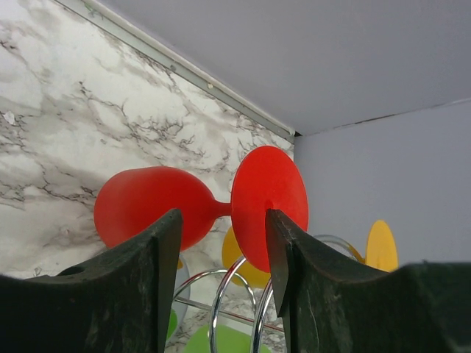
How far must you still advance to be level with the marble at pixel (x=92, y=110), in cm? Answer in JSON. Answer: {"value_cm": 19.5}
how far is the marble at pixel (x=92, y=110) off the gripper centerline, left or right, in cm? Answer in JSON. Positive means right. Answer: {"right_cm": -15.9}
